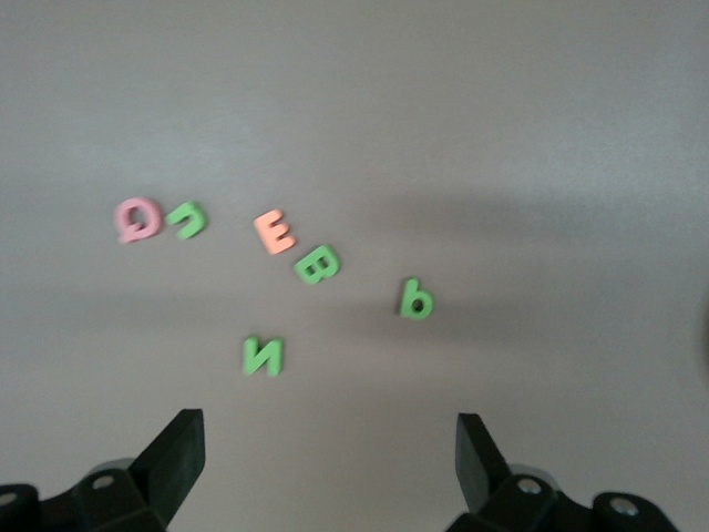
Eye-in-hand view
- relative position of the green letter at (318, 265) wrt fingertips in gripper coords
a: 0.9 inches left, 2.0 inches up and 7.4 inches forward
b: 0.9 inches right, 2.0 inches down and 7.4 inches forward
c: 0.9 inches left, 2.0 inches down and 7.4 inches forward
d: 0.9 inches right, 2.0 inches up and 7.4 inches forward
- a: 0.9 inches left, 2.0 inches up and 7.4 inches forward
